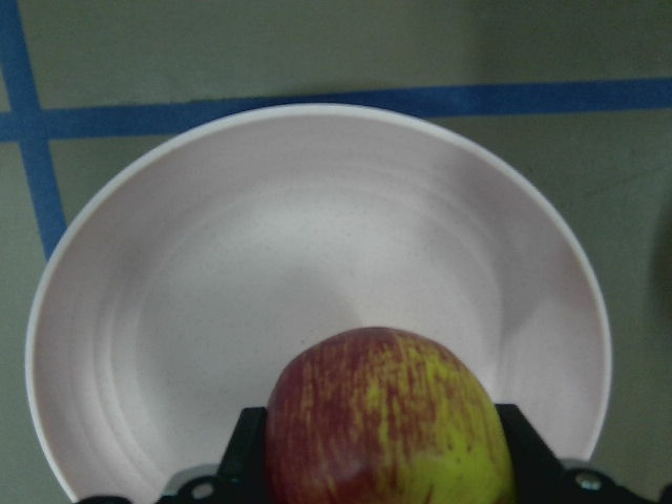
Operator: Length of the straight line joining point (x=44, y=362) and point (x=58, y=415) (cm)? Tell me briefly.
Robot: roughly 2.0 cm
Operator: What's the z-distance of point (x=547, y=305) from the camera (cm)? Tell me briefly.
Robot: The camera is 15.5 cm from point (x=547, y=305).
Operator: does point (x=403, y=105) exceed 9 cm in distance from the camera
Robot: Yep.
Operator: Looking at this photo, what's the depth of point (x=58, y=415) (cm)? Tell me briefly.
Robot: About 15.8 cm from the camera.
Operator: What's the camera's distance to point (x=282, y=191) (cm)? Tell me briefly.
Robot: The camera is 14.7 cm from point (x=282, y=191).
Operator: In this picture, how far from the camera is point (x=166, y=92) (cm)? Tell me briefly.
Robot: Point (x=166, y=92) sits about 14.6 cm away.
